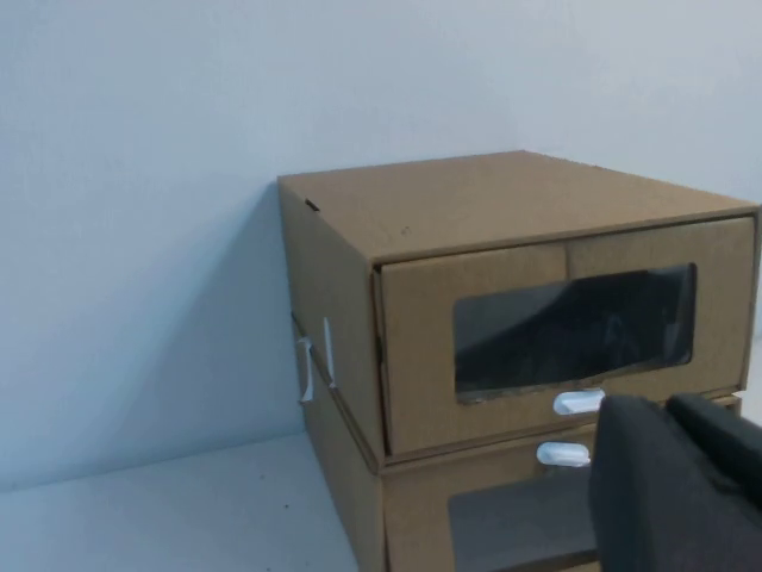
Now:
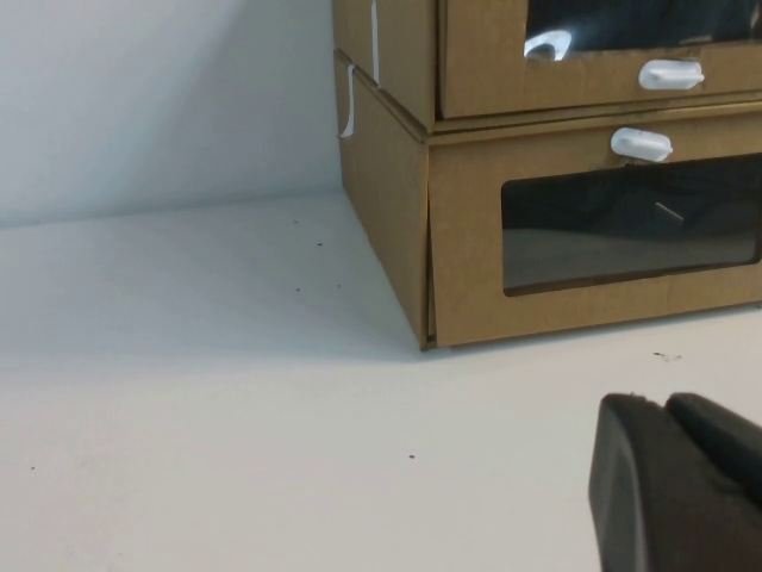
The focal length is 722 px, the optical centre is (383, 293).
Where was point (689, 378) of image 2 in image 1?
out of view
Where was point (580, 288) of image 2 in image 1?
out of view
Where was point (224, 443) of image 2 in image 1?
out of view
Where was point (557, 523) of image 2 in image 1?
out of view
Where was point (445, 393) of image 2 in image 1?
out of view
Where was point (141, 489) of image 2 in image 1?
out of view
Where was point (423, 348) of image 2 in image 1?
out of view
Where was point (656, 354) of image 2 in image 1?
out of view
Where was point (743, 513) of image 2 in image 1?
on the gripper
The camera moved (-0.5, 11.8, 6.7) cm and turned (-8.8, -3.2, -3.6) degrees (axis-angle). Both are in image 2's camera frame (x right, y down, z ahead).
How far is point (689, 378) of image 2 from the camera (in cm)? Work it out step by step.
Same point in image 1: out of view, so can't triangulate
Estimated depth ≈ 39.1 cm
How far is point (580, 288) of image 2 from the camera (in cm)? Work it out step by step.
Same point in image 1: out of view, so can't triangulate
Estimated depth ≈ 43.1 cm
